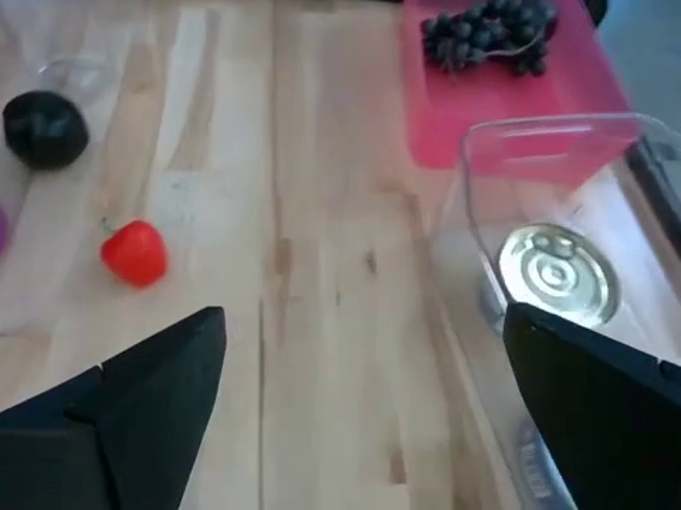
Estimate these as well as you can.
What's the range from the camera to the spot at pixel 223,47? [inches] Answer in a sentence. From the viewpoint of this photo, the spot at pixel 223,47 is 18.4 in away.
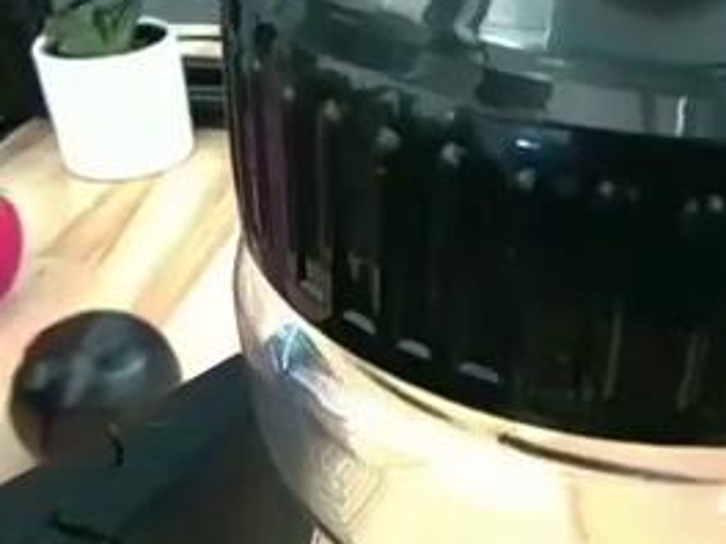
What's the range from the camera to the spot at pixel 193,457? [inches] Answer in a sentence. From the viewpoint of this photo, the spot at pixel 193,457 is 2.9 in away.
